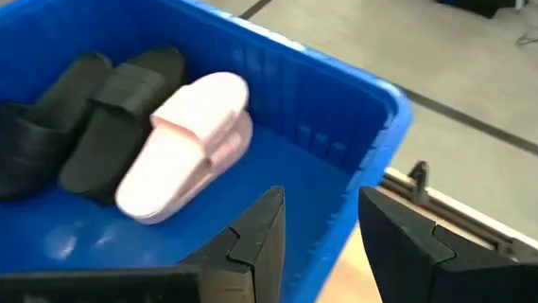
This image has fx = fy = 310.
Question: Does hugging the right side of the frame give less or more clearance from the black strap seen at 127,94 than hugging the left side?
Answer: more

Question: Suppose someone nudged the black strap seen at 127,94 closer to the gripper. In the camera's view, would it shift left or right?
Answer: right

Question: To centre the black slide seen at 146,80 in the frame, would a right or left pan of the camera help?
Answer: left

